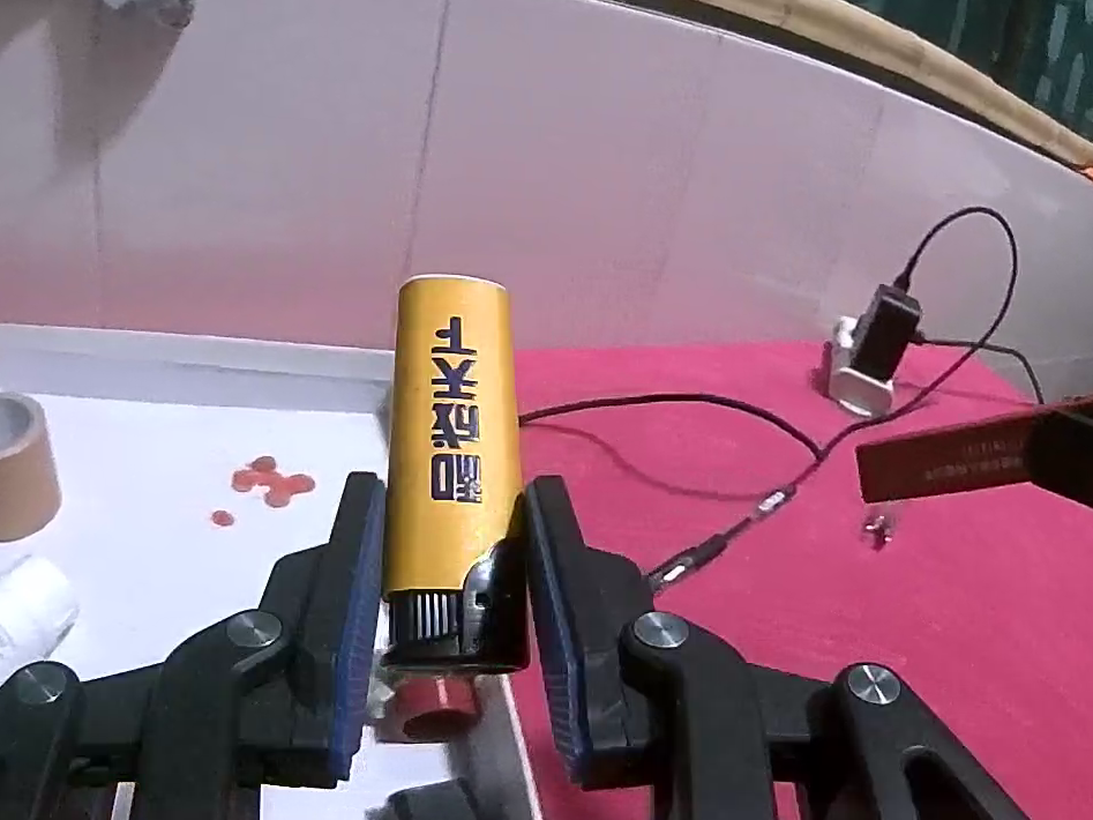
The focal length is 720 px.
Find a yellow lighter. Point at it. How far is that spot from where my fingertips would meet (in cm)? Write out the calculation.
Where the fingertips would meet: at (448, 515), depth: about 13.1 cm
Yellow lighter: at (456, 477), depth: about 11.8 cm
Ahead = object depth - fingertip depth = 11.8 - 13.1 = -1.3 cm
Right of the fingertips: about 0.1 cm
Down from the fingertips: about -1.0 cm
Total distance = sqrt(ahead^2 + right^2 + down^2) = sqrt((-1.3)^2 + 0.1^2 + (-1.0)^2) = 1.6 cm
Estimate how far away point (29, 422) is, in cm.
27.7
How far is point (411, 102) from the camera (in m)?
0.409
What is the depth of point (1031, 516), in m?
0.408
